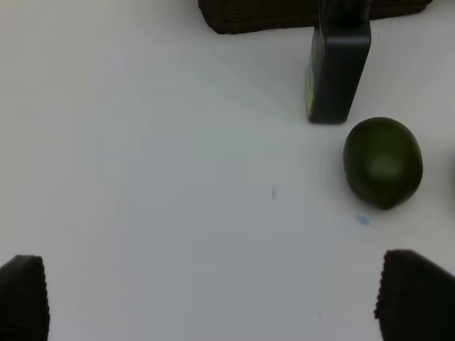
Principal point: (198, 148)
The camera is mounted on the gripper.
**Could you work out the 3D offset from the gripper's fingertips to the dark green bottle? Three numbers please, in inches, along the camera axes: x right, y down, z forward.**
(4.0, -4.3, 9.6)

